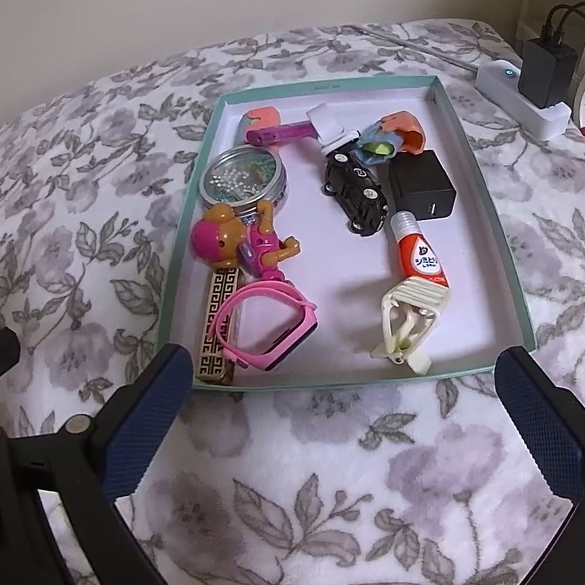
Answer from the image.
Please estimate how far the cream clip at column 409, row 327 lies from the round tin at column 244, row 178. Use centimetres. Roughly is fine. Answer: It's about 17cm.
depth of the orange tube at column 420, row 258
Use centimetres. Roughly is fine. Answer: Its depth is about 23cm.
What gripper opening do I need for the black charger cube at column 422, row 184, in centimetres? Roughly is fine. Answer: I'd put it at 5cm.
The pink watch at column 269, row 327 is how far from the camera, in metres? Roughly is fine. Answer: Estimated at 0.24m.
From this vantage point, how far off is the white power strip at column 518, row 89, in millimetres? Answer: Maybe 332mm.
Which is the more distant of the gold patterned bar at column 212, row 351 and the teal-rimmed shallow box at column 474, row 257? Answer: The more distant is the teal-rimmed shallow box.
